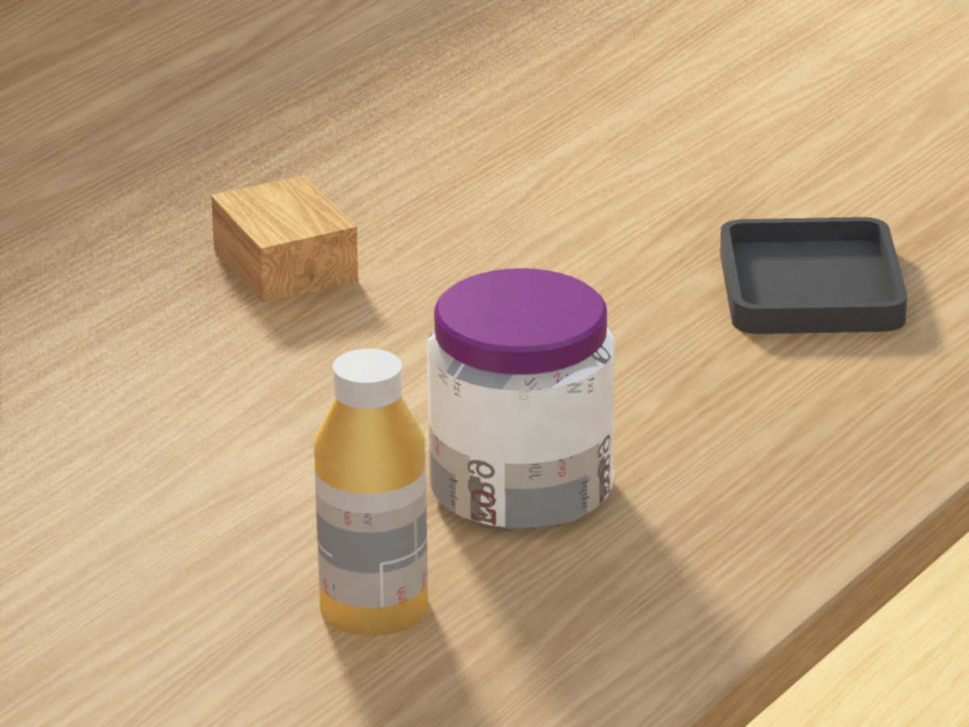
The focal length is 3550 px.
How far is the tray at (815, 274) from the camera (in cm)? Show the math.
Real span: about 9.3 cm
Endpoints: (724, 277), (901, 273)
Apparent span = sqrt((901 - 724)^2 + (277 - 273)^2) = 177 px
Depth = focal length * real span / apparent span = 3550 * 9.3 / 177 = 186.5 cm
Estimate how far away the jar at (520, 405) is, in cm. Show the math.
Real span: about 12.4 cm
Endpoints: (520, 268), (520, 531)
Apparent span = 531 - 268 = 263 px
Depth = focal length * real span / apparent span = 3550 * 12.4 / 263 = 167.4 cm
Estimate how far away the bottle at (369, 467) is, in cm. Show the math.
Real span: about 13.1 cm
Endpoints: (367, 349), (373, 635)
Apparent span = sqrt((373 - 367)^2 + (635 - 349)^2) = 286 px
Depth = focal length * real span / apparent span = 3550 * 13.1 / 286 = 162.6 cm
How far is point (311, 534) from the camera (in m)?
1.658
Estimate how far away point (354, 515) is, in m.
1.553
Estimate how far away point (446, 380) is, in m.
1.631
